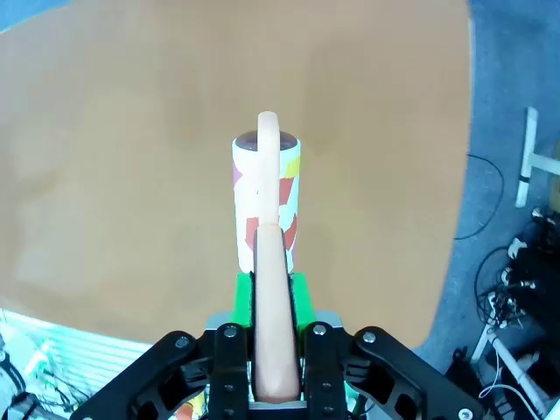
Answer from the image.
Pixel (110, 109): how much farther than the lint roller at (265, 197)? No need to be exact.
22 centimetres
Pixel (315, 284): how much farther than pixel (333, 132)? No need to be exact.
6 centimetres
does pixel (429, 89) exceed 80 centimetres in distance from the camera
No
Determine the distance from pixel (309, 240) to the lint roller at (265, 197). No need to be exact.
27 centimetres
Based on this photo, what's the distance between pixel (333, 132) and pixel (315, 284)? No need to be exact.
21 centimetres
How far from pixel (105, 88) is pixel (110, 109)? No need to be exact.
3 centimetres
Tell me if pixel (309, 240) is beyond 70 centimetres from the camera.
No
